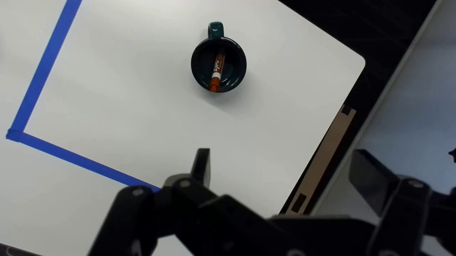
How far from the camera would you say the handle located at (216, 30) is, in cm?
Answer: Approximately 48.5 centimetres.
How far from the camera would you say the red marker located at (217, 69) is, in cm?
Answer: Approximately 50.0 centimetres.
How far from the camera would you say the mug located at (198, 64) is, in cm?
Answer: Approximately 50.4 centimetres.
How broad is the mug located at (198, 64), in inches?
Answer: Approximately 4.0 inches.
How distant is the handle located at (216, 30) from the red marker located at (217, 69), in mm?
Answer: Approximately 72 millimetres.
